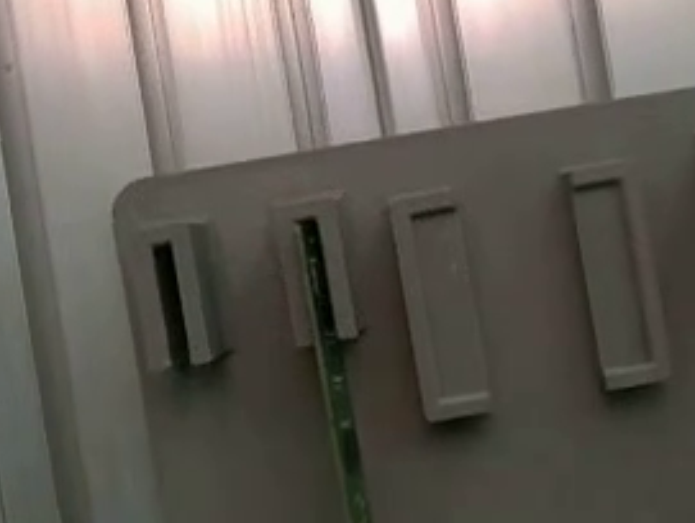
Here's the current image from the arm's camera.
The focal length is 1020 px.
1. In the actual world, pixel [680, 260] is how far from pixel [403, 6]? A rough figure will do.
Roughly 0.10 meters.
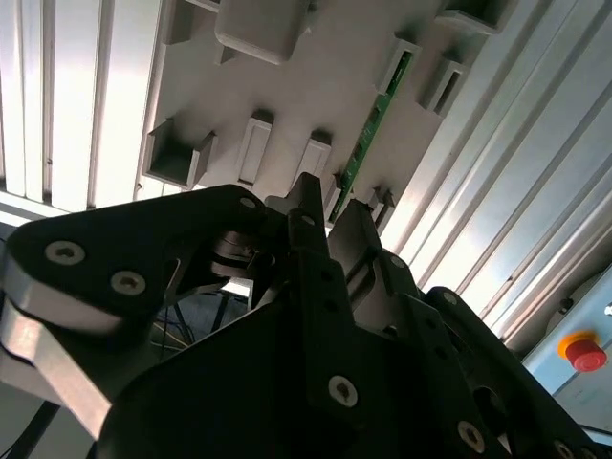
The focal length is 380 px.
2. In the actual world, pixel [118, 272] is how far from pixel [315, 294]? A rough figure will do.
Roughly 0.04 meters.
